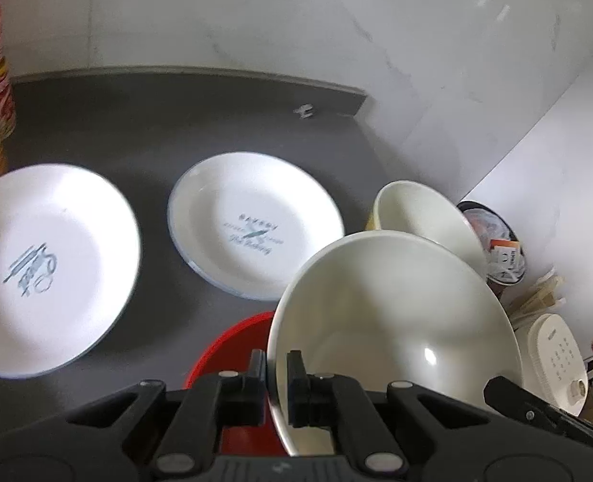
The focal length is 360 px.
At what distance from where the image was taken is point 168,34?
36.9 cm

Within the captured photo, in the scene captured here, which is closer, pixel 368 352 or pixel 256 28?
pixel 368 352

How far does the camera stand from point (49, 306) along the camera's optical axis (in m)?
0.245

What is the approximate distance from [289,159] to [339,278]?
292 millimetres

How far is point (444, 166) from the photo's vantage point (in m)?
0.824

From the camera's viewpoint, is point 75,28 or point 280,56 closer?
point 75,28

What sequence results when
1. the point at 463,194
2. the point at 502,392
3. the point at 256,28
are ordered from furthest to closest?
the point at 463,194 > the point at 256,28 > the point at 502,392

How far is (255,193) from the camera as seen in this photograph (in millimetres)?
386

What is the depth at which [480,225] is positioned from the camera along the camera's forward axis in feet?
2.472

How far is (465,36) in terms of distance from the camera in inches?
18.90

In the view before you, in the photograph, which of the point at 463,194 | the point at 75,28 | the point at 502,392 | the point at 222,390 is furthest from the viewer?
the point at 463,194

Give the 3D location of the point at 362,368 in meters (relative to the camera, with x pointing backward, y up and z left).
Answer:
(-0.203, -0.076, -0.041)

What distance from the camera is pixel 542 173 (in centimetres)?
75.4

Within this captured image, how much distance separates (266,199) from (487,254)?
0.564 metres

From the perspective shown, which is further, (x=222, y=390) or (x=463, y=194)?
(x=463, y=194)

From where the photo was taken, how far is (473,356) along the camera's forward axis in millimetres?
192

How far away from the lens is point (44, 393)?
0.209 m

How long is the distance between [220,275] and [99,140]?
23.3 cm

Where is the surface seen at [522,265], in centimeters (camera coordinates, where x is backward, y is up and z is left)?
(-71.6, -4.6, -53.5)

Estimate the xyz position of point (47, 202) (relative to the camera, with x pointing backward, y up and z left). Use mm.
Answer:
(-283, 44, 240)

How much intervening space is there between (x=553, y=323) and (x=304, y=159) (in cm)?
51.7

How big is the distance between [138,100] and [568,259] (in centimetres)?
95.8

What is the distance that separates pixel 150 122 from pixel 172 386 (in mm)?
318
